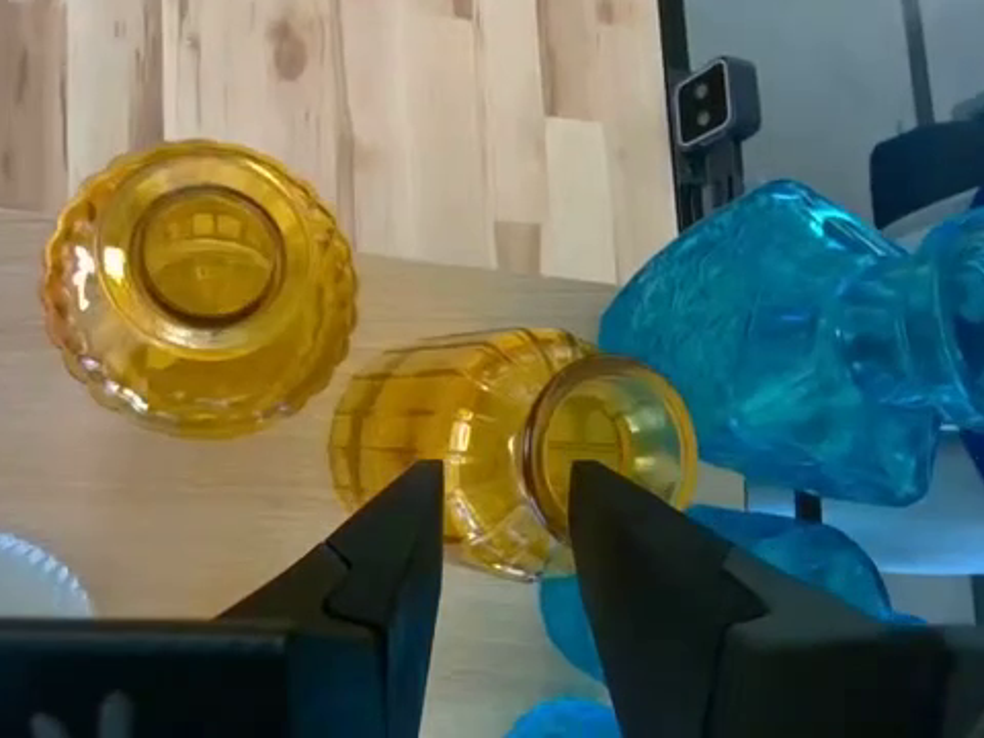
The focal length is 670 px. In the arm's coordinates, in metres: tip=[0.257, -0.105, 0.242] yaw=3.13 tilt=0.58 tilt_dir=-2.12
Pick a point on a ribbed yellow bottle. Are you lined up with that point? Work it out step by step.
Ribbed yellow bottle: pixel (501, 456)
Spot straight below the gripper: (508, 489)
Gap right in the image ≈ -0.001 m
Gap up in the image ≈ 0.005 m
Image right, in the arm's axes = (cos(yaw), sin(yaw)) = (cos(3.13), sin(3.13)) = (-1.000, 0.012)
Image up, in the arm's axes = (-sin(yaw), cos(yaw)) = (-0.012, -1.000)
Move = gap right × image right + gap up × image up = -0.001 × (-1.000, 0.012) + 0.005 × (-0.012, -1.000) = (0.001, -0.005) m
New position = tip + move = (0.257, -0.105) + (0.001, -0.005) = (0.258, -0.110) m
Length of the move = √(0.001² + (-0.005)²) = 0.005 m
Lined up (within 0.02 m)? 0.005 < 0.02, so yes
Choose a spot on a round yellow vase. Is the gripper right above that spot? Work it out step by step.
Round yellow vase: pixel (197, 285)
Spot straight below the gripper: (508, 489)
Gap right in the image ≈ -0.051 m
Gap up in the image ≈ 0.033 m
Image right, in the arm's axes = (cos(yaw), sin(yaw)) = (cos(3.13), sin(3.13)) = (-1.000, 0.012)
Image up, in the arm's axes = (-sin(yaw), cos(yaw)) = (-0.012, -1.000)
Move = gap right × image right + gap up × image up = -0.051 × (-1.000, 0.012) + 0.033 × (-0.012, -1.000) = (0.051, -0.034) m
New position = tip + move = (0.257, -0.105) + (0.051, -0.034) = (0.308, -0.139) m
Length of the move = √(0.051² + (-0.034)²) = 0.061 m
Lined up (within 0.02 m)? 0.061 ≥ 0.02, so no
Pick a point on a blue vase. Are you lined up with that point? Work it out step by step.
Blue vase: pixel (831, 337)
Spot straight below the gripper: (508, 489)
Gap right in the image ≈ 0.083 m
Gap up in the image ≈ 0.032 m
Image right, in the arm's axes = (cos(yaw), sin(yaw)) = (cos(3.13), sin(3.13)) = (-1.000, 0.012)
Image up, in the arm's axes = (-sin(yaw), cos(yaw)) = (-0.012, -1.000)
Move = gap right × image right + gap up × image up = 0.083 × (-1.000, 0.012) + 0.032 × (-0.012, -1.000) = (-0.083, -0.031) m
New position = tip + move = (0.257, -0.105) + (-0.083, -0.031) = (0.174, -0.136) m
Length of the move = √((-0.083)² + (-0.031)²) = 0.089 m
Lined up (within 0.02 m)? 0.089 ≥ 0.02, so no
